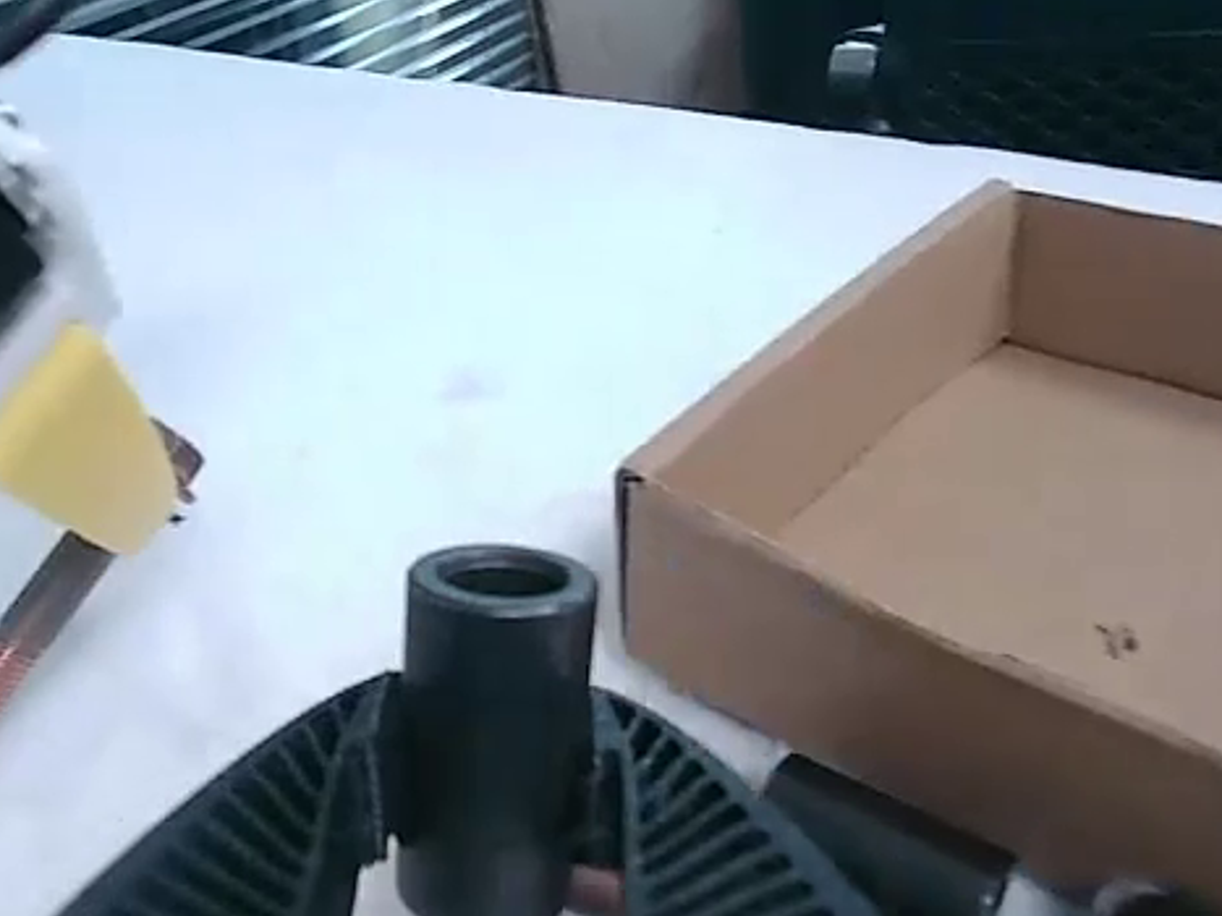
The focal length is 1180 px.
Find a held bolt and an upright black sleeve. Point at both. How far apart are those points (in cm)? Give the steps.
Held bolt: at (6, 660), depth ≈ 22.6 cm
Upright black sleeve: at (501, 621), depth ≈ 11.3 cm
Difference in the image plane ≈ 9.8 cm
Depth difference = 22.6 − 11.3 = 11.3 cm
Distance = √(difference in the image plane² + depth difference²) = √(9.8² + 11.3²) = 15.0 cm
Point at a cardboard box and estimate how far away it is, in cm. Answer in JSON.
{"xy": [896, 660], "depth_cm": 17.7}
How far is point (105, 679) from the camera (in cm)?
24.1
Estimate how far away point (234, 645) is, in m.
0.246
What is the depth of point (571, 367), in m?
0.318
